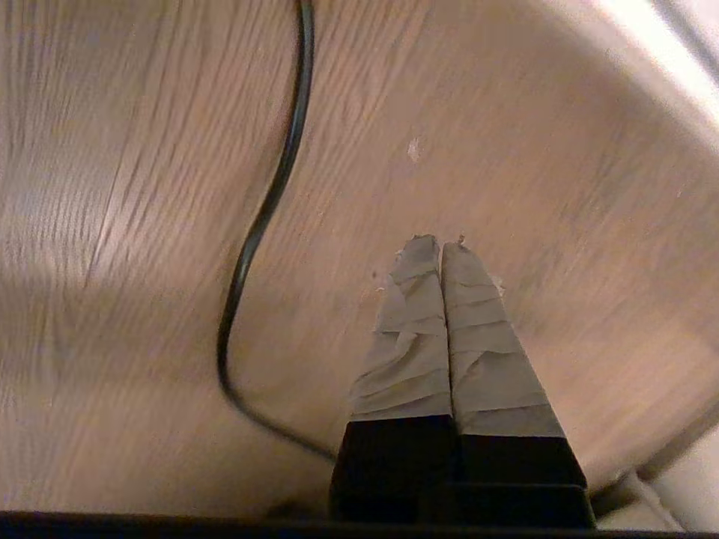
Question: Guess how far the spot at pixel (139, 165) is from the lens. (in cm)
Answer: Approximately 26.8 centimetres.

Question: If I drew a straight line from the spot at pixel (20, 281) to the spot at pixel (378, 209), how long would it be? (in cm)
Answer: Approximately 22.9 centimetres.

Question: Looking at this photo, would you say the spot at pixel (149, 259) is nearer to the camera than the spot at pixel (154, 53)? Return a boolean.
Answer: False

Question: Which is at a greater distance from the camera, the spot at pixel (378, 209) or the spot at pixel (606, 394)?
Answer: The spot at pixel (606, 394).

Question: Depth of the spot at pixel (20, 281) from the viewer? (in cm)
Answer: Approximately 27.9 centimetres.

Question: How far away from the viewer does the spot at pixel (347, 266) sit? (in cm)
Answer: Approximately 39.5 centimetres.

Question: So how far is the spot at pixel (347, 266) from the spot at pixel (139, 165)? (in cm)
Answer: Approximately 17.5 centimetres.

